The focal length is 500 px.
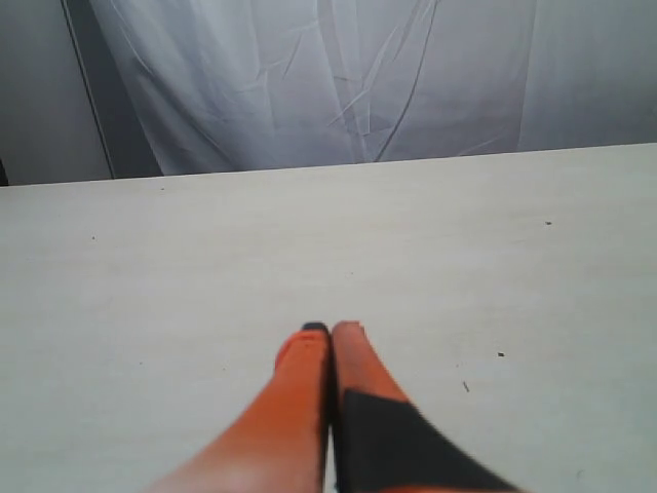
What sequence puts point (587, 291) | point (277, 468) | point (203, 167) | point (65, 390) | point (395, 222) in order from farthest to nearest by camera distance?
point (203, 167)
point (395, 222)
point (587, 291)
point (65, 390)
point (277, 468)

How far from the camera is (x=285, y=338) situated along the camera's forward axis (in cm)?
40.4

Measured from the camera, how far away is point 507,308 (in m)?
0.423

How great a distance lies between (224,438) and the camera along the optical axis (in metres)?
0.071

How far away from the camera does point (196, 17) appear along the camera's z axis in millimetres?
785

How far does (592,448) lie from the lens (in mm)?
307

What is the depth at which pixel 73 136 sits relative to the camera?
1011 mm

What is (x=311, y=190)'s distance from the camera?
647mm

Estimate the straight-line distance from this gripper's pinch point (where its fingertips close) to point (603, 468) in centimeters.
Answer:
26.0

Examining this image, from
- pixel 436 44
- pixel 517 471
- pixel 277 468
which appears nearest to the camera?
pixel 277 468

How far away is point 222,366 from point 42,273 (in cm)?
24.6

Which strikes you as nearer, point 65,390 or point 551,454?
point 551,454

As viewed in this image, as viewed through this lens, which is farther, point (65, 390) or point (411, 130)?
point (411, 130)

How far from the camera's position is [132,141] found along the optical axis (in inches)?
40.60

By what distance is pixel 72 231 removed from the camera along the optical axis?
583 mm

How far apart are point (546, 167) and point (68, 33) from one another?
2.828 feet

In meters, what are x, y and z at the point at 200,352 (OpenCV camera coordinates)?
(-0.098, 0.101, 0.395)

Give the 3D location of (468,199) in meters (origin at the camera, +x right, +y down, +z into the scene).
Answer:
(0.169, -0.029, 0.601)

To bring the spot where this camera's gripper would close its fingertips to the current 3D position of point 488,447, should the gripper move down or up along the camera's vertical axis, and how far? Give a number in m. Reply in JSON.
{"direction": "down", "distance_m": 0.104}

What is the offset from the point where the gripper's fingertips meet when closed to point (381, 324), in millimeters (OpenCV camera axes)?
(43, 50, 293)

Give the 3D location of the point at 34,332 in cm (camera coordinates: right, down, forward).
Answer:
(-24.5, 9.1, 42.8)

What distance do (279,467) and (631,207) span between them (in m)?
0.609

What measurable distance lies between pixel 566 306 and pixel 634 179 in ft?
0.982

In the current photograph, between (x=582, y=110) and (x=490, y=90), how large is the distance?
6.00 inches

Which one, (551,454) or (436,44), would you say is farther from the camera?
(436,44)

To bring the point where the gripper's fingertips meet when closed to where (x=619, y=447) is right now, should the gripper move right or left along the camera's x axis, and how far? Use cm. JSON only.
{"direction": "right", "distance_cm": 17.4}

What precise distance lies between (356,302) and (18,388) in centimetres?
26.5
